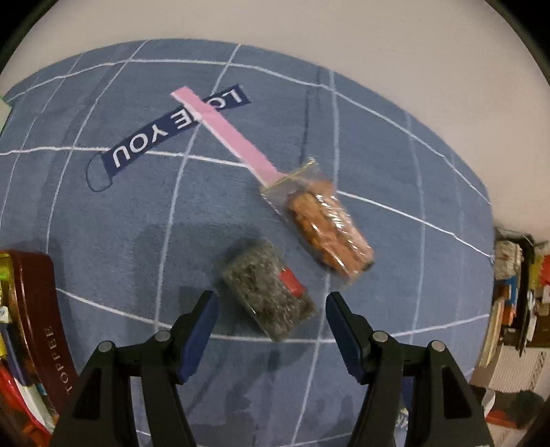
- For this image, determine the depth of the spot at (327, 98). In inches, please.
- Estimated at 7 inches.
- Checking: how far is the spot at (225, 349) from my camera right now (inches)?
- 5 inches, roughly.
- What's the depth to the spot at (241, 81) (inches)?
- It's about 6 inches away.
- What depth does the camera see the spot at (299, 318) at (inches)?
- Looks like 5 inches.
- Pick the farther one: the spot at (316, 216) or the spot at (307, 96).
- The spot at (307, 96) is further away.
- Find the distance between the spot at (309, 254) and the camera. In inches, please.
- 6 inches, roughly.
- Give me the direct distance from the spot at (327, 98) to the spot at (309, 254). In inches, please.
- It comes to 7 inches.
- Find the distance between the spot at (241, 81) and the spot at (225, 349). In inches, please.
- approx 9 inches
